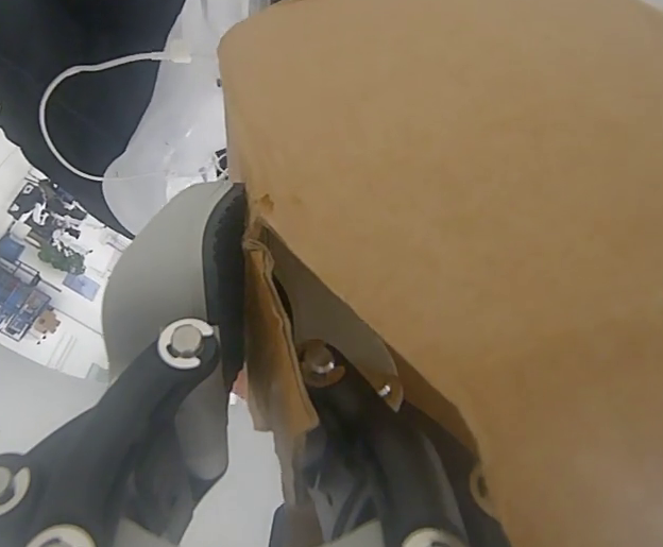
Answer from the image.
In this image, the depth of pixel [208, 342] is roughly 0.089 metres.
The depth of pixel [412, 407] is 0.091 metres.
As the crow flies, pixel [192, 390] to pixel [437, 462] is 0.041 metres.
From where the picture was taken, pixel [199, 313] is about 0.102 metres away.
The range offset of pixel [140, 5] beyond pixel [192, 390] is 0.544 metres.
